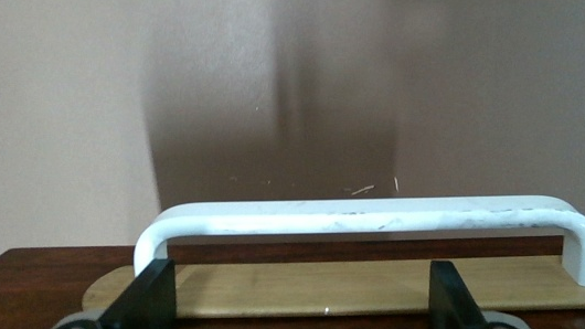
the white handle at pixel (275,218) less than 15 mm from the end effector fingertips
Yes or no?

no

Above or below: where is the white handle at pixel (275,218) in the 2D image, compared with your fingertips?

above

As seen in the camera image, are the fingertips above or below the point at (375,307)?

above

